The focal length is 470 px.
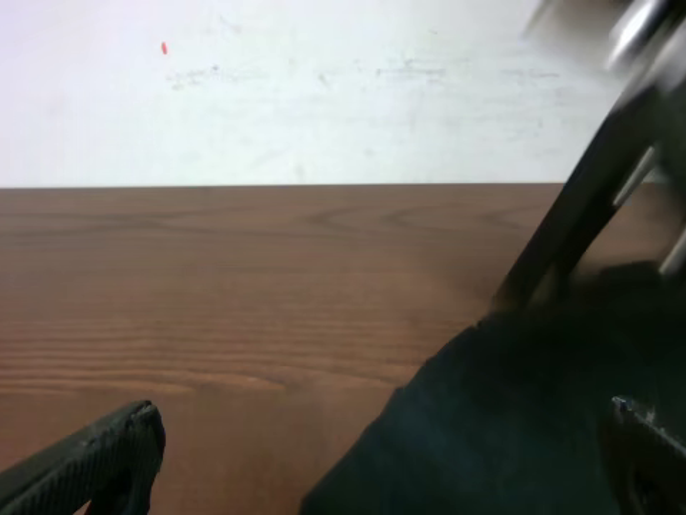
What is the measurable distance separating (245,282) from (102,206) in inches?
10.03

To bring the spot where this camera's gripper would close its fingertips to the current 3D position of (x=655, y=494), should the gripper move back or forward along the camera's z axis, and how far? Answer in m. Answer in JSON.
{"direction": "back", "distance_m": 0.018}

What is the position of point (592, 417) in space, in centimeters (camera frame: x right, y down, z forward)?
(15.9, 10.2, 28.2)

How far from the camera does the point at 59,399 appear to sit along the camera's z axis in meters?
0.320

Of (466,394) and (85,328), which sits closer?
(466,394)

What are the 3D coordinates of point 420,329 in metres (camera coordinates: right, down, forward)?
(0.062, 0.057, 0.364)

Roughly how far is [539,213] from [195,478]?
0.441 m

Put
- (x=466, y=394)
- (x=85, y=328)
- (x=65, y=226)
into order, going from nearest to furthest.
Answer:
1. (x=466, y=394)
2. (x=85, y=328)
3. (x=65, y=226)

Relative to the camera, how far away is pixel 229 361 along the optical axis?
1.130 feet

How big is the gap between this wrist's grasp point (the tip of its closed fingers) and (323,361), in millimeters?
250

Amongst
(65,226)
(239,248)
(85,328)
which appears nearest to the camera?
(85,328)

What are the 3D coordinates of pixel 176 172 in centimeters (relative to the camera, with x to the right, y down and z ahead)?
(-20.7, -10.6, 59.9)

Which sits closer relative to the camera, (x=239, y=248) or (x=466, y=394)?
(x=466, y=394)

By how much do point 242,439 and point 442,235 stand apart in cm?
29.4

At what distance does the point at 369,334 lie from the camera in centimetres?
36.4

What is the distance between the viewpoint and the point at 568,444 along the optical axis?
0.267 m

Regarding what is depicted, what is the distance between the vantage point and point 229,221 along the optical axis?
530 millimetres

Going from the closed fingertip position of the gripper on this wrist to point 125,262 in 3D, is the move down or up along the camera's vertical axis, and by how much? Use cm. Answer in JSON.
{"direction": "up", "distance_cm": 2.9}

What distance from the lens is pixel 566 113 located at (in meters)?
0.544

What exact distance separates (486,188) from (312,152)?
22.7 centimetres

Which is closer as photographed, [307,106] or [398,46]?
[398,46]

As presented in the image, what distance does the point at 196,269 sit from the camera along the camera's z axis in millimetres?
451

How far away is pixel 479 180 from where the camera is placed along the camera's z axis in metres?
0.592

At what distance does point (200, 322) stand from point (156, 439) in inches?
11.78

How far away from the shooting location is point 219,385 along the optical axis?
32.4 cm

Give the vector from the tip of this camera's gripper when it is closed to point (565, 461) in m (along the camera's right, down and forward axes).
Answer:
(0.121, 0.084, 0.162)

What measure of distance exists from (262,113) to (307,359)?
33.1 cm
